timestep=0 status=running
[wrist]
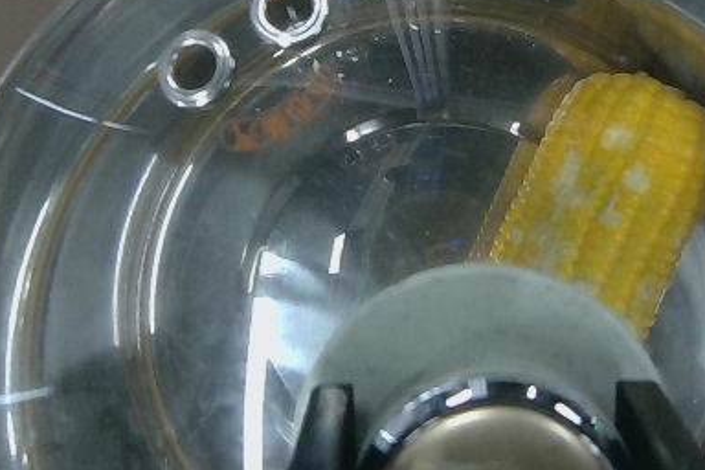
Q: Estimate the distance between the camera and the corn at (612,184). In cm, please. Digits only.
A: 23.1
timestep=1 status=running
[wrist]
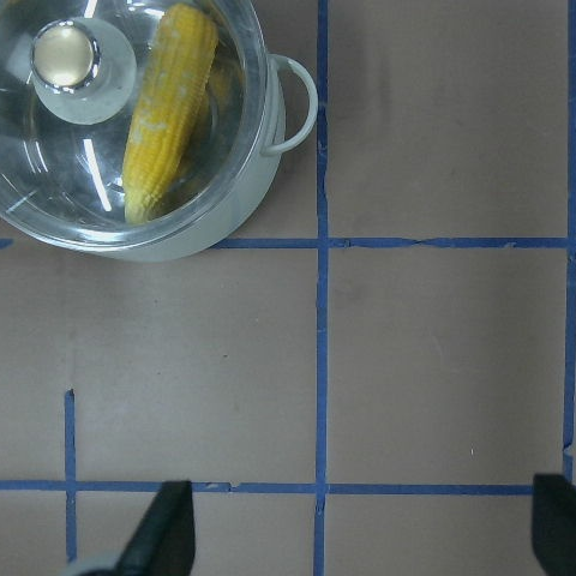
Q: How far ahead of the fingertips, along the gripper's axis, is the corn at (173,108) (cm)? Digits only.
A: 29.5
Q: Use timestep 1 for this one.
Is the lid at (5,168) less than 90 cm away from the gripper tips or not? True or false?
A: true
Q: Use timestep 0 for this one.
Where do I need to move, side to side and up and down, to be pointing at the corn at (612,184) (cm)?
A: 4.0 to the right and 3.2 up
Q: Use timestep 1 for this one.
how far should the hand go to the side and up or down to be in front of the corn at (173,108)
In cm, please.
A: 12.6 to the left and 16.6 up
